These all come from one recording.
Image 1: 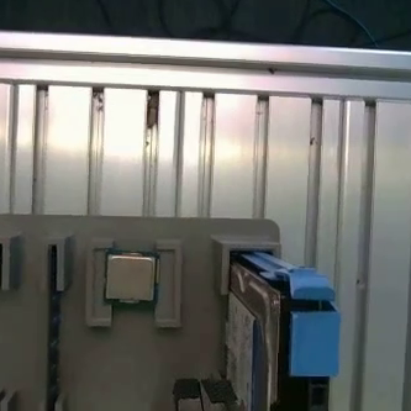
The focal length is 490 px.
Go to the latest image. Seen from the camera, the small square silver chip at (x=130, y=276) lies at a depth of 333 millimetres.
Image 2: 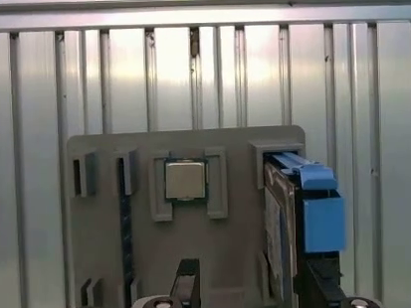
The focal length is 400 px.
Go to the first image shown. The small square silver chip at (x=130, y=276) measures 33 millimetres across.
